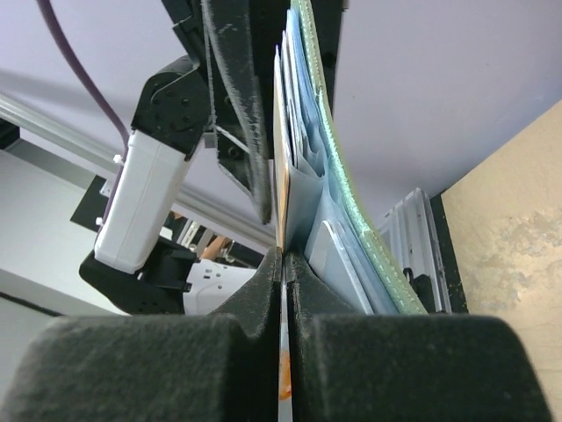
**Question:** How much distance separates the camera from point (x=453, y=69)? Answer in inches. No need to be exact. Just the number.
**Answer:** 20

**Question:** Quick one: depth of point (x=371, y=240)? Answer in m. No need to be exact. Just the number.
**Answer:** 0.09

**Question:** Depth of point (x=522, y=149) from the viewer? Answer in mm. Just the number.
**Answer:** 489

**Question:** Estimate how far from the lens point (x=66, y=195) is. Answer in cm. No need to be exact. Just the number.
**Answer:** 286

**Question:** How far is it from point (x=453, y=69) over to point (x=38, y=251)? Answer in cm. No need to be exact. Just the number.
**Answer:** 297

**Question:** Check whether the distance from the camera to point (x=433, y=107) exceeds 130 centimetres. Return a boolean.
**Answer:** false

